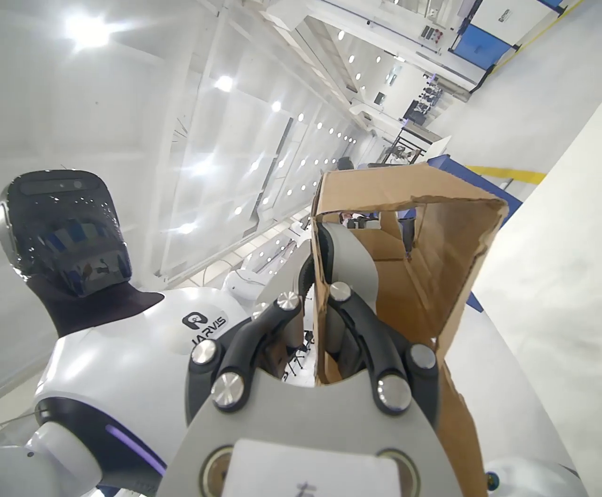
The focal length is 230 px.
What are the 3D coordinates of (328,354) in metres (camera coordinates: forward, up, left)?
(0.095, -0.049, -0.008)

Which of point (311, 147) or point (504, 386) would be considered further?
point (311, 147)

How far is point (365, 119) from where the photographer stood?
7089 millimetres

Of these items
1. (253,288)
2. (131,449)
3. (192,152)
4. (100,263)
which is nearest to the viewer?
(131,449)

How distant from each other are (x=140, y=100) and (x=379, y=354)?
13.060ft

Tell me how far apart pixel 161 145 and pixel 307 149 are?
4380 millimetres

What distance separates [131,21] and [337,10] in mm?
3237

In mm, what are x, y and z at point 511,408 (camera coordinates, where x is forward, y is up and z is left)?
(933, -751, -890)

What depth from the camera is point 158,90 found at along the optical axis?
9.481 feet

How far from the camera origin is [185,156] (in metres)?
3.690

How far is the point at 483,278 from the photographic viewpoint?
1.931 ft

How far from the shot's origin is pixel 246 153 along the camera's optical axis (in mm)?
4866

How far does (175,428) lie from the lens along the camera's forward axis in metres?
0.244

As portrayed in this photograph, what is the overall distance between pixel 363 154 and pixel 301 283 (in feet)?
25.148

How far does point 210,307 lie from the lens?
0.375 meters

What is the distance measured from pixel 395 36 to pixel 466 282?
19.065ft

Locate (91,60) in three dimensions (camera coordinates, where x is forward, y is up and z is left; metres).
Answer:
(2.151, 1.960, 2.406)

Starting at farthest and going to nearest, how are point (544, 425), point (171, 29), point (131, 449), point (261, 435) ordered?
point (171, 29), point (544, 425), point (131, 449), point (261, 435)

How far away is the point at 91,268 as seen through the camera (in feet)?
1.080

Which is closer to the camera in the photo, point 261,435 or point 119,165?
point 261,435

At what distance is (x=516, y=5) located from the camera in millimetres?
2989

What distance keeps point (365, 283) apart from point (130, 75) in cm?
388.5

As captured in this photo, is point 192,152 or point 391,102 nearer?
point 192,152
